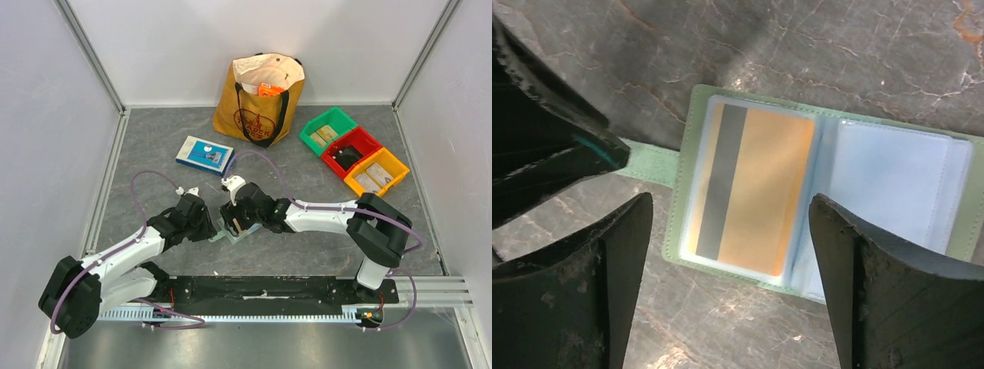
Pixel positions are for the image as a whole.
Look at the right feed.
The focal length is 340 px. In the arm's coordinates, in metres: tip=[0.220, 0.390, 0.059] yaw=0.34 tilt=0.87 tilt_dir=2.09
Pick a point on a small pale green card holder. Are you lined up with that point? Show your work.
Small pale green card holder: at (892, 182)
Spot straight below the gripper: (743, 192)
Error right in the image ≈ 0.075 m
Error up in the image ≈ 0.006 m
Image right, in the arm's axes = (cos(yaw), sin(yaw)) = (cos(0.34), sin(0.34)) = (0.943, 0.333)
Image up, in the arm's axes = (-sin(yaw), cos(yaw)) = (-0.333, 0.943)
Move = error right × image right + error up × image up = 0.075 × (0.943, 0.333) + 0.006 × (-0.333, 0.943) = (0.069, 0.031) m
New position = tip + move = (0.220, 0.390) + (0.069, 0.031) = (0.289, 0.421) m
Length of the move = √(0.069² + 0.031²) = 0.076 m
Lined up (within 0.02 m)? 0.076 ≥ 0.02, so no
